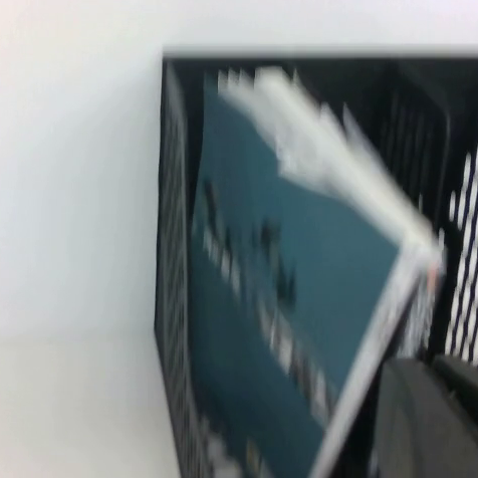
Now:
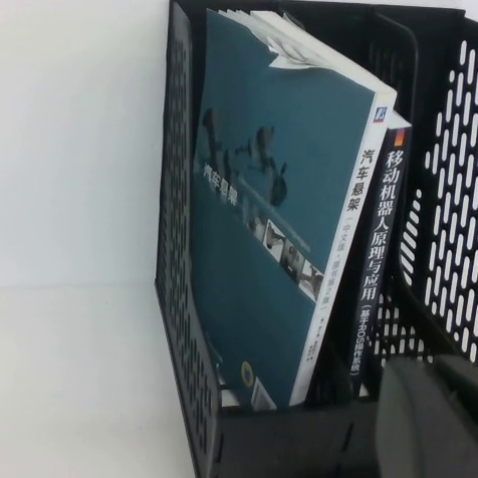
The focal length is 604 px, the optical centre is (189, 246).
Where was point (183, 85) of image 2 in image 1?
[179, 161]
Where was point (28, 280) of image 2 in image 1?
[17, 333]
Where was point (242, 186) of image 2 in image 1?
[245, 275]
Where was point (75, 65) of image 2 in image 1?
[60, 124]
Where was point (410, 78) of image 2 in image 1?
[440, 150]
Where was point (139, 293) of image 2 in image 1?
[135, 342]
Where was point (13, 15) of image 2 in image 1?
out of view
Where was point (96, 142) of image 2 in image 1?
[86, 199]
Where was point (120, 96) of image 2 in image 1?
[111, 153]
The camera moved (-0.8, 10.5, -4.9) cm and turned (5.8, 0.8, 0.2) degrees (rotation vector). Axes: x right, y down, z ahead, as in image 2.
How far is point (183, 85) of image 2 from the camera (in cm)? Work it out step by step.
Same point in image 1: (179, 161)
Lens distortion: small
Without the rotation = (179, 161) rotated by (-5.8, -0.8, -0.2) degrees = (170, 223)
Shift in y = 223 − 85 = 138 px
Pixels from centre = 223 − 246 = -23 px
Depth = (focal length × move down − pixels from centre × move ahead) / shift = (604 × 10.5 − (-23) × (-4.9)) / 138 = (6342 − 112.7) / 138 = 6229.3 / 138 = 45.1 cm
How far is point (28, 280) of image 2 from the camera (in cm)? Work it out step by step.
Same point in image 1: (17, 333)
Lens distortion: small
Without the rotation = (17, 333) rotated by (-5.8, -0.8, -0.2) degrees = (5, 398)
Shift in y = 398 − 280 = 118 px
Pixels from centre = 398 − 246 = 152 px
Depth = (focal length × move down − pixels from centre × move ahead) / shift = (604 × 10.5 − 152 × (-4.9)) / 118 = (6342 − (-744.8)) / 118 = 7086.8 / 118 = 60.1 cm
